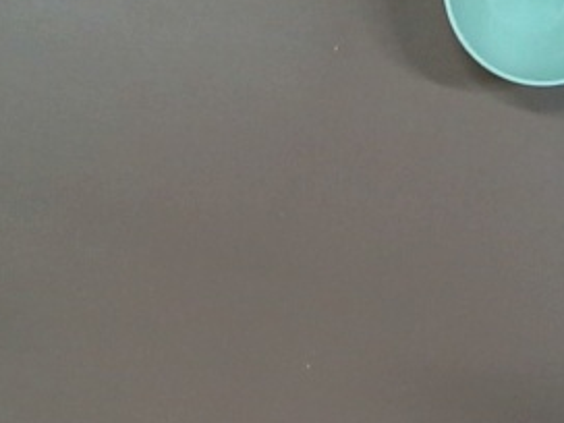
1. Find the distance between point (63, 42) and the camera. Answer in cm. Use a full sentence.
In this image, the depth of point (63, 42) is roughly 54.6 centimeters.
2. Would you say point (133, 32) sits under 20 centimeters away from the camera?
no
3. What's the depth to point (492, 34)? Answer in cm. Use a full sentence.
Point (492, 34) lies at roughly 51.2 centimeters from the camera.
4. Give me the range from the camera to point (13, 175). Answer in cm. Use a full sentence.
Along the camera's viewing axis, point (13, 175) is 55.6 centimeters out.
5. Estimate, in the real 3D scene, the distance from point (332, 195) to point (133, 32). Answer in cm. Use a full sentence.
The actual distance between point (332, 195) and point (133, 32) is close to 16.8 centimeters.
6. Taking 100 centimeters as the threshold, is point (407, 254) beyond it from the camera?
no
